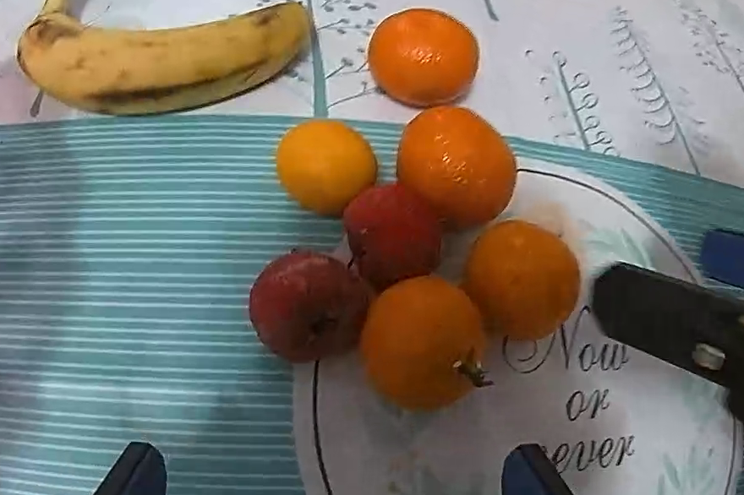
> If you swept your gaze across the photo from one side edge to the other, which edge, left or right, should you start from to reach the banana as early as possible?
left
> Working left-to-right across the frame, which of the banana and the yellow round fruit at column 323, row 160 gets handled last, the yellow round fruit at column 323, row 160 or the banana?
the yellow round fruit
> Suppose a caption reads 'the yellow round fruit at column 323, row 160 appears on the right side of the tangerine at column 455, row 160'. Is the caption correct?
no
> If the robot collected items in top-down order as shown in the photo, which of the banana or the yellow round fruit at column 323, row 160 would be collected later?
the yellow round fruit
